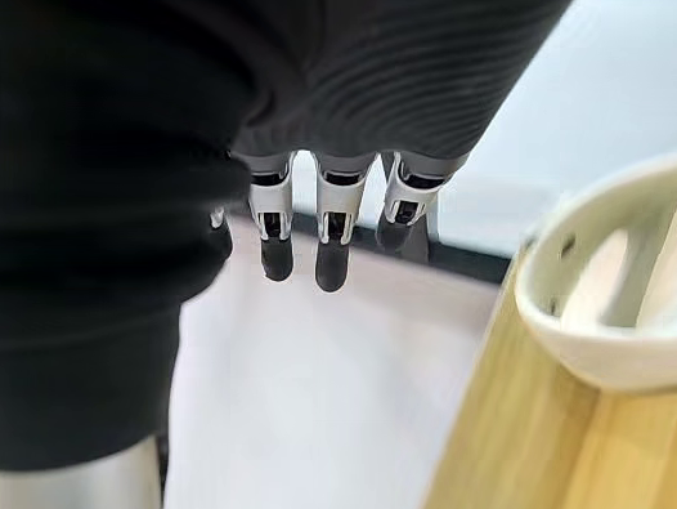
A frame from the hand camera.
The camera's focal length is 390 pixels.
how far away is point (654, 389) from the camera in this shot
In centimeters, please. 18.1
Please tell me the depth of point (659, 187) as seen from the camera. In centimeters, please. 17.1
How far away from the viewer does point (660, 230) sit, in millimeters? 173
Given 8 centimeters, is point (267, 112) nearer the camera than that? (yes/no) Yes.
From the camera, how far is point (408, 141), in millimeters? 78
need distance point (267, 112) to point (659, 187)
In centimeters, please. 17.9
